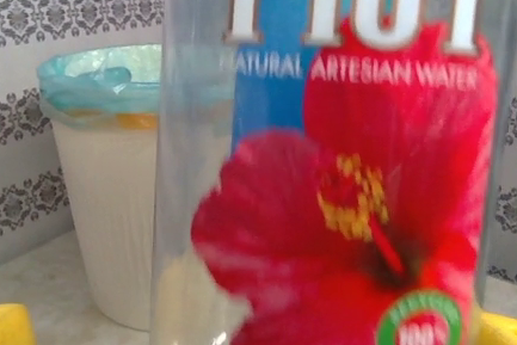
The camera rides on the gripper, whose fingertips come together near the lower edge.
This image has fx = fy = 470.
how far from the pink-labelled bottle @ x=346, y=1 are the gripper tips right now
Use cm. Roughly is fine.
7 centimeters.

